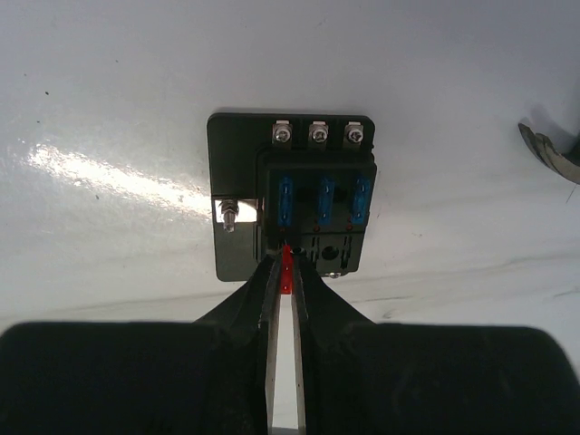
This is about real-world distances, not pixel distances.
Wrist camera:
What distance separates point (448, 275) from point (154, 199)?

0.168 metres

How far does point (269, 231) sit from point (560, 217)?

0.168 metres

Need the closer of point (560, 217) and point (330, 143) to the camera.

point (330, 143)

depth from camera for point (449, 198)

0.182 metres

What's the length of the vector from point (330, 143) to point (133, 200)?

0.091 metres

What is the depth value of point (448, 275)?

0.210 metres

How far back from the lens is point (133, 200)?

0.159 metres

